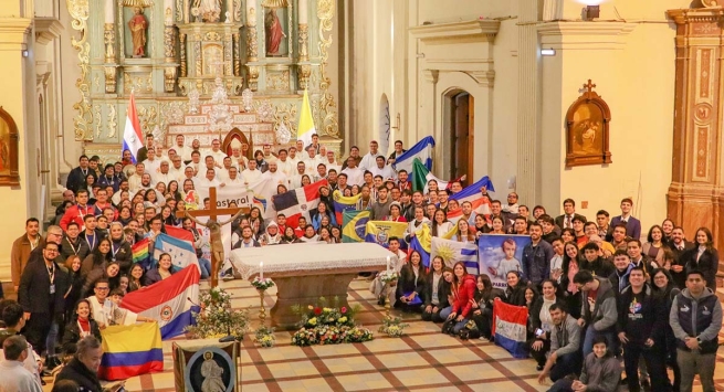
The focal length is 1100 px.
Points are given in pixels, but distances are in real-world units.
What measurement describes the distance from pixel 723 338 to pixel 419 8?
11.3 meters

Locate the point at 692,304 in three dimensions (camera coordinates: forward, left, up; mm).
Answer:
(11047, -3319, -1088)

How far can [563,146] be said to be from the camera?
673 inches

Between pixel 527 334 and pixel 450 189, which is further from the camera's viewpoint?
pixel 450 189

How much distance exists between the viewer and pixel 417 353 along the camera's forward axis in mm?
13719

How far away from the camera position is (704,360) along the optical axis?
1112 cm

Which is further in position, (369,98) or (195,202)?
(369,98)

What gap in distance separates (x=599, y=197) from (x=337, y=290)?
16.3 ft

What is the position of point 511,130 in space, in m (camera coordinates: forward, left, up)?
(18.83, -2.55, 1.12)

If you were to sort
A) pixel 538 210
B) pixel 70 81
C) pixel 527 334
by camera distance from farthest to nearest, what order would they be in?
pixel 70 81
pixel 538 210
pixel 527 334

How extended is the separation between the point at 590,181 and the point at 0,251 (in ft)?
29.9

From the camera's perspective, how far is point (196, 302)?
14445 mm

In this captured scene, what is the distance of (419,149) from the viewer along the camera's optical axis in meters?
22.2

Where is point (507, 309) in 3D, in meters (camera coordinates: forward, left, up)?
(13.64, -1.81, -1.41)

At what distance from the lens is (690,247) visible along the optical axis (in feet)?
46.9

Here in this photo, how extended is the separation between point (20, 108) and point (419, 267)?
6373mm

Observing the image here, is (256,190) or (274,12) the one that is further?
(274,12)

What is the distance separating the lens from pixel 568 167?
1717 cm

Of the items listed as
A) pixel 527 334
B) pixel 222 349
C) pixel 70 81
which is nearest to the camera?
pixel 222 349

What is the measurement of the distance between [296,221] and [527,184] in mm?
4057

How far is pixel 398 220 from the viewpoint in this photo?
17469mm

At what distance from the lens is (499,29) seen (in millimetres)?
19344

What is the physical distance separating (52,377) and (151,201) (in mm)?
5602
